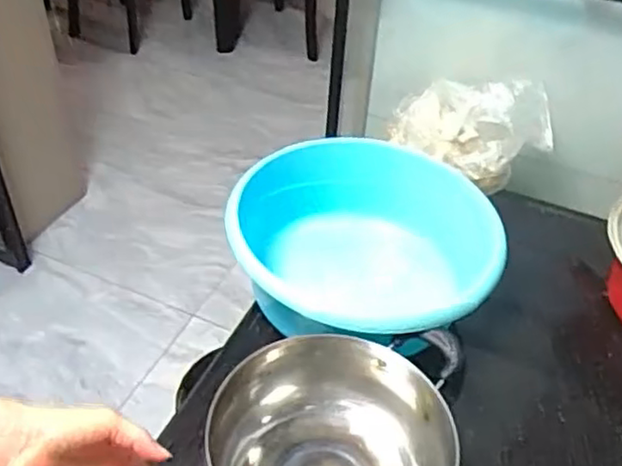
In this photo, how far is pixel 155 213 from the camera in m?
2.06

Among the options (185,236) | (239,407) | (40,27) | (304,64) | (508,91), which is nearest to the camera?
(239,407)

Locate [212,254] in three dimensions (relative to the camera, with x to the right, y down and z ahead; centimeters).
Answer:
(-28.5, 6.3, 190.4)

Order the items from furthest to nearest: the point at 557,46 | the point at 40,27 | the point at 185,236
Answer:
1. the point at 185,236
2. the point at 40,27
3. the point at 557,46

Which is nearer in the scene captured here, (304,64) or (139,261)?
(139,261)

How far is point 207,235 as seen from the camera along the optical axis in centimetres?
197.3

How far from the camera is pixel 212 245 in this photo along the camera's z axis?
194.8 centimetres

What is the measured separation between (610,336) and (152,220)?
4.943 feet

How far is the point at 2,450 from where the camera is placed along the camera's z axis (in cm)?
46.8

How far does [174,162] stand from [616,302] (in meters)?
1.70

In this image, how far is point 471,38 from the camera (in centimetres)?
99.5

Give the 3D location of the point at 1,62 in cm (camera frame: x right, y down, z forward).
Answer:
(-85.6, -47.2, 181.4)

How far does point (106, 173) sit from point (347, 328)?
1.71 meters

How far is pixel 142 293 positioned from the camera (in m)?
1.85

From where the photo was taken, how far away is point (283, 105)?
107.83 inches

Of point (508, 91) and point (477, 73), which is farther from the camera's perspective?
point (477, 73)

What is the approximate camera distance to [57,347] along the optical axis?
66.75 inches

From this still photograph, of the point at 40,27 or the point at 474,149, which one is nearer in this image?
the point at 474,149

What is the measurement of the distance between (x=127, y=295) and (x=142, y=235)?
9.05 inches

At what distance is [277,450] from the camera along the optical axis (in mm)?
664

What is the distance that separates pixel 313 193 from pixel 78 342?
1072 millimetres

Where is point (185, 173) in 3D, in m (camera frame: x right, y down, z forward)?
(-0.415, -0.197, 2.180)

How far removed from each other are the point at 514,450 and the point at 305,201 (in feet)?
1.29
